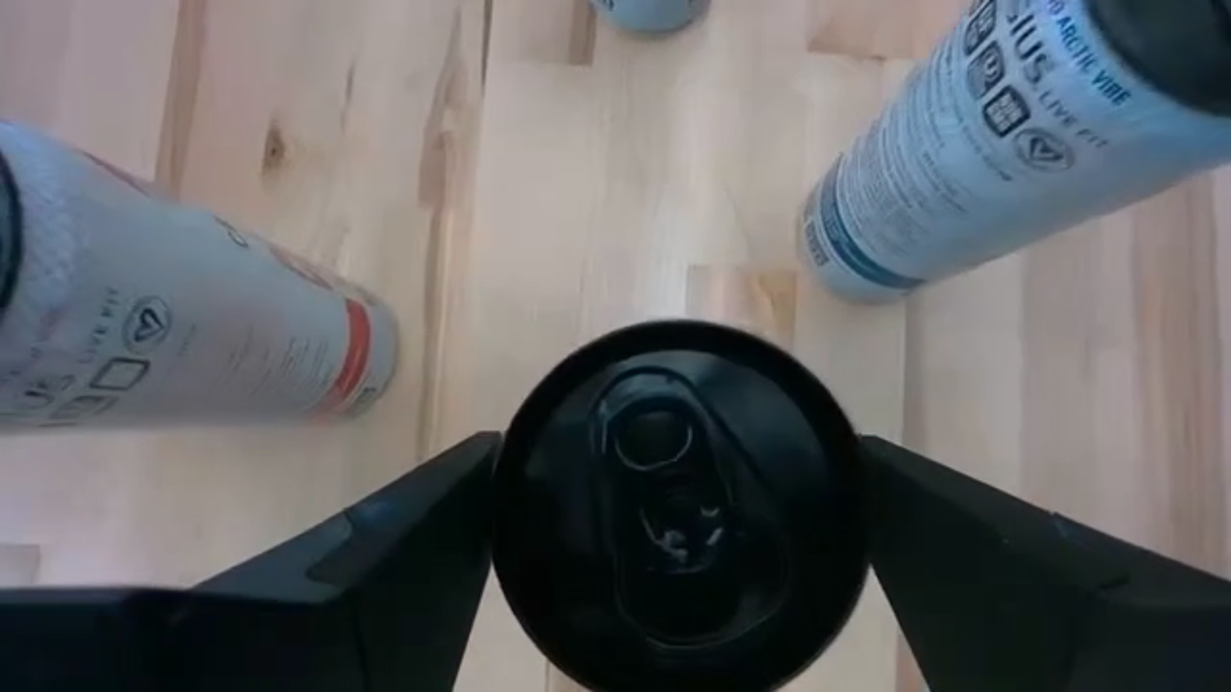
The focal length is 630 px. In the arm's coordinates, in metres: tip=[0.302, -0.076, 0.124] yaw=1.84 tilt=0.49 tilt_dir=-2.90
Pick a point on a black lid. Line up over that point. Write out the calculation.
Black lid: at (681, 550)
Spot straight below the gripper: (678, 460)
Error right in the picture: about -0.002 m
Error up in the picture: about -0.012 m
Picture right, in the arm's axes = (cos(yaw), sin(yaw)) = (cos(1.84), sin(1.84)) = (-0.266, 0.964)
Picture up, in the arm's axes = (-sin(yaw), cos(yaw)) = (-0.964, -0.266)
Move = error right * picture right + error up * picture up = -0.002 * (-0.266, 0.964) + (-0.012) * (-0.964, -0.266) = (0.012, 0.001) m
New position = tip + move = (0.302, -0.076) + (0.012, 0.001) = (0.314, -0.075) m
Length of the move = sqrt(0.012^2 + 0.001^2) = 0.012 m
Already lined up (within 0.02 m)? 0.012 < 0.02, so yes
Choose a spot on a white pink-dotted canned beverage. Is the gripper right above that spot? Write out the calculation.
White pink-dotted canned beverage: at (177, 325)
Spot straight below the gripper: (678, 460)
Error right in the picture: about -0.097 m
Error up in the picture: about 0.026 m
Picture right, in the arm's axes = (cos(yaw), sin(yaw)) = (cos(1.84), sin(1.84)) = (-0.266, 0.964)
Picture up, in the arm's axes = (-sin(yaw), cos(yaw)) = (-0.964, -0.266)
Move = error right * picture right + error up * picture up = -0.097 * (-0.266, 0.964) + 0.026 * (-0.964, -0.266) = (0.001, -0.100) m
New position = tip + move = (0.302, -0.076) + (0.001, -0.100) = (0.303, -0.176) m
Length of the move = sqrt(0.001^2 + (-0.100)^2) = 0.100 m
Lined up (within 0.02 m)? 0.100 >= 0.02, so no
